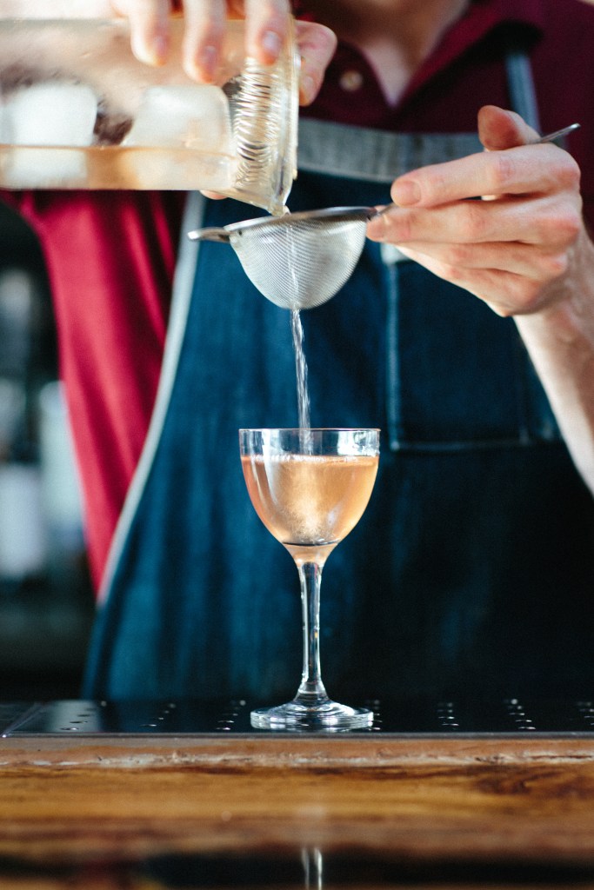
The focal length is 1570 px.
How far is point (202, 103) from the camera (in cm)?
81.2
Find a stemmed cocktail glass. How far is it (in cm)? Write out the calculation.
Pixel: (309, 530)
Opposite edges: (309, 429), (311, 728)
Apparent size = √((311 − 309)² + (728 − 429)²) = 299 px
True size ≈ 15.5 cm
Depth = focal length × true size ÷ apparent size = 1570 × 15.5 ÷ 299 = 81.4 cm
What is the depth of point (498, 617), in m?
1.09
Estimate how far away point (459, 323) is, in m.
1.09
